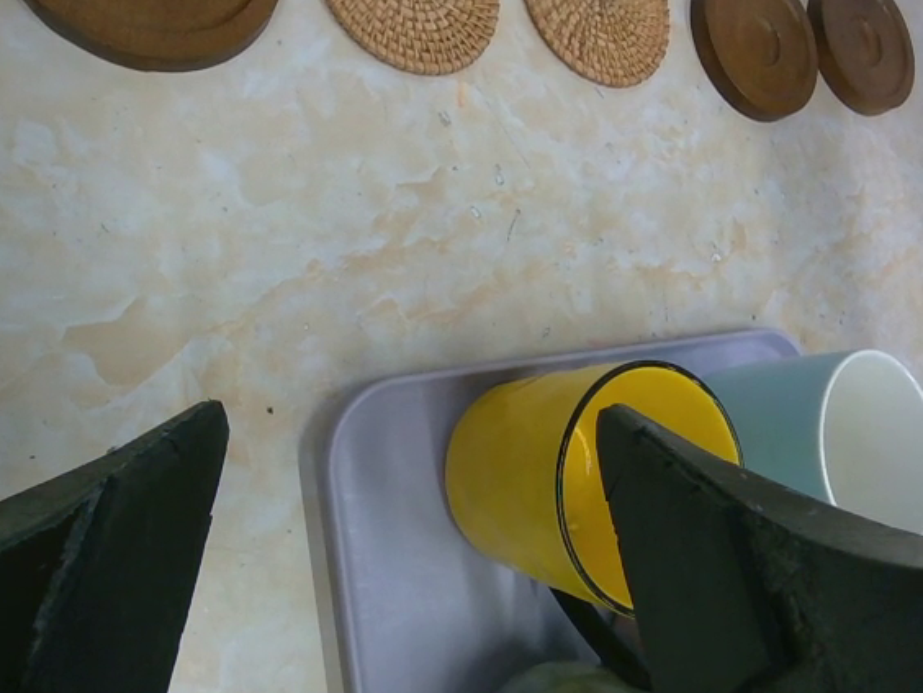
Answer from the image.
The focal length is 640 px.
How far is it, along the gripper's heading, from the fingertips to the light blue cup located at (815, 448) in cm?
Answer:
4.0 centimetres
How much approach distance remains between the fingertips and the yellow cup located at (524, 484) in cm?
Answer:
2.2 centimetres
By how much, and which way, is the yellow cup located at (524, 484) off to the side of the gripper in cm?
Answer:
right by 3.9 centimetres
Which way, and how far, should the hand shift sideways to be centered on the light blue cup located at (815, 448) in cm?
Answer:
right by 14.9 centimetres
